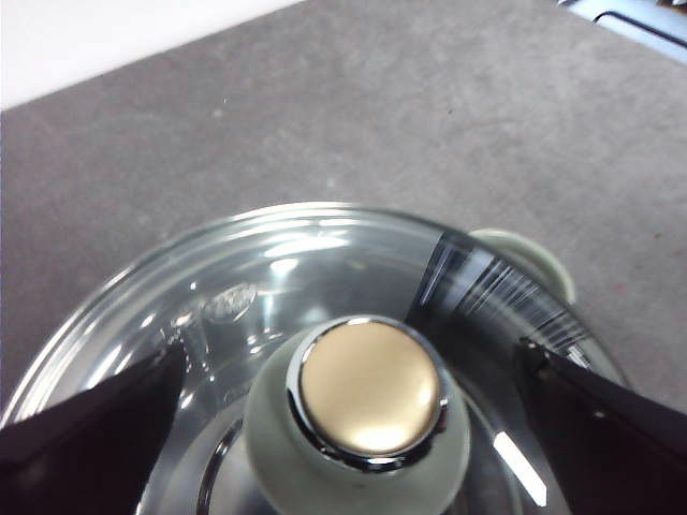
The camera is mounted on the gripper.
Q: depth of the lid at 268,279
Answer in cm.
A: It's about 24 centimetres away.
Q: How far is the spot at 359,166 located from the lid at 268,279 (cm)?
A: roughly 27 centimetres
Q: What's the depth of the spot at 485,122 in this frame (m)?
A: It's 0.55 metres away.
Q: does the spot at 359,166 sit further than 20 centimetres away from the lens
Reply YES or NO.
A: YES
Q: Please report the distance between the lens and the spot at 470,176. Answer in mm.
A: The spot at 470,176 sits about 492 millimetres away.
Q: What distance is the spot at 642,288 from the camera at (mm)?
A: Looks like 424 millimetres.
